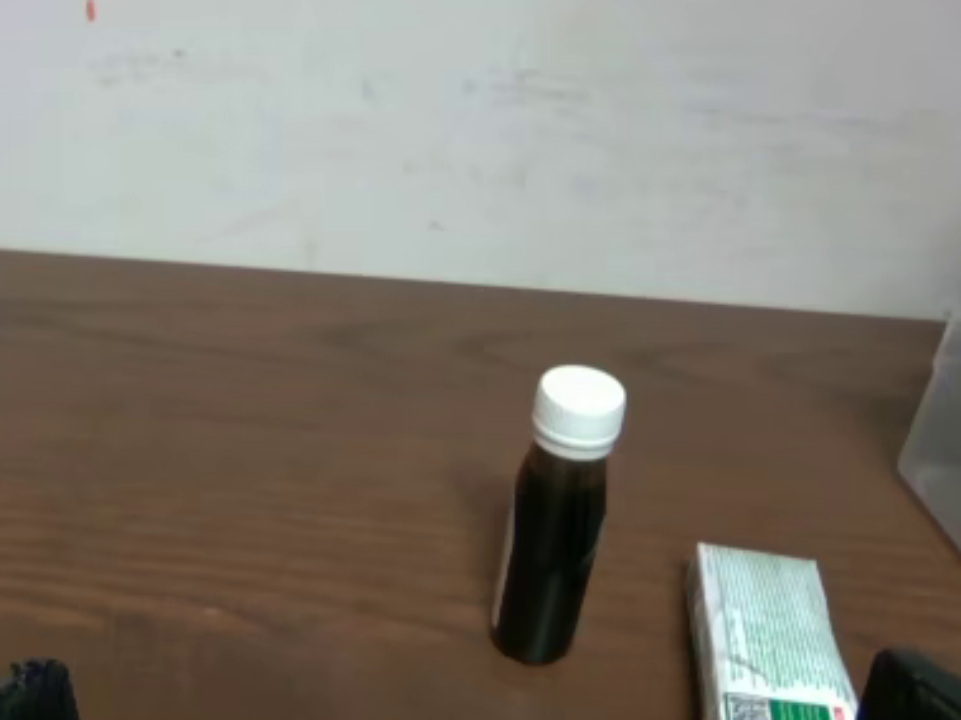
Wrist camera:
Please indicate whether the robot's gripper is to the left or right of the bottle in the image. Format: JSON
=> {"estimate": "left"}
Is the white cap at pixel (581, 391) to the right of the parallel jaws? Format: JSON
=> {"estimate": true}
